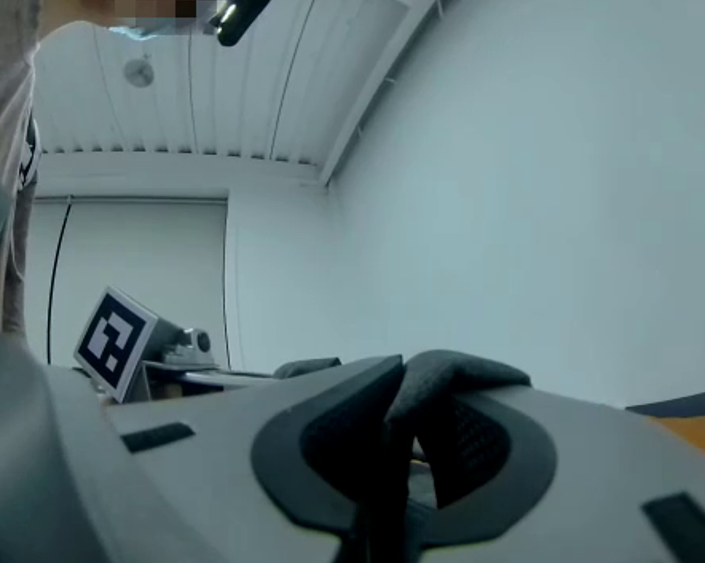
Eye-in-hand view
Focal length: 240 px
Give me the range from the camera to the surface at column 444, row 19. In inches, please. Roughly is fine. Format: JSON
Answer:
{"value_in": 34}
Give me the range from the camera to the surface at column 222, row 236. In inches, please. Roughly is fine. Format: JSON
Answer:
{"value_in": 85}
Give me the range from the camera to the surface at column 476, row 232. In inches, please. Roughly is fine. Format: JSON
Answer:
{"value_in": 36}
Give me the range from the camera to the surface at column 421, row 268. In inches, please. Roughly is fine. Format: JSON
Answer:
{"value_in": 50}
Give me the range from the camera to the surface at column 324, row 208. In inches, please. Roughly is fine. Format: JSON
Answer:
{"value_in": 94}
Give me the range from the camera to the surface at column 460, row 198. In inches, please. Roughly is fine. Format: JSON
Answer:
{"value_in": 39}
